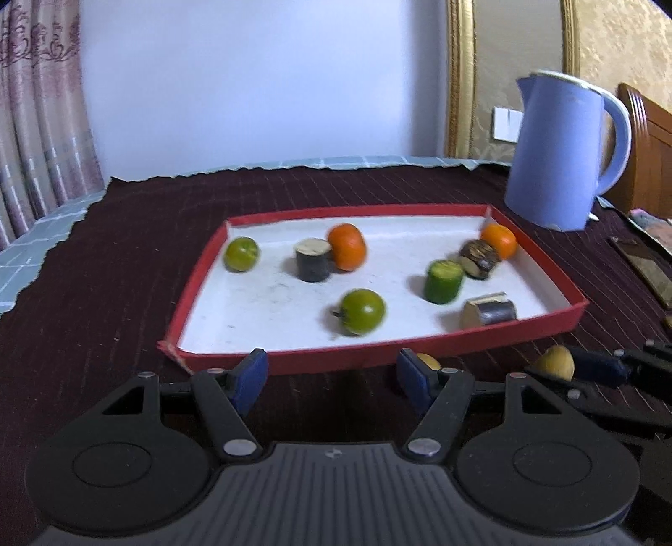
1. Would a ruler show the orange located at (348, 247) as wider than 2 centimeters?
yes
2. Estimate the camera's range to the orange located at (348, 247). [cm] A rough figure will do.
27 centimeters
3. Depth of the shallow red-rimmed tray located at (227, 313) from the viewer? [cm] A rough figure will do.
25 centimeters
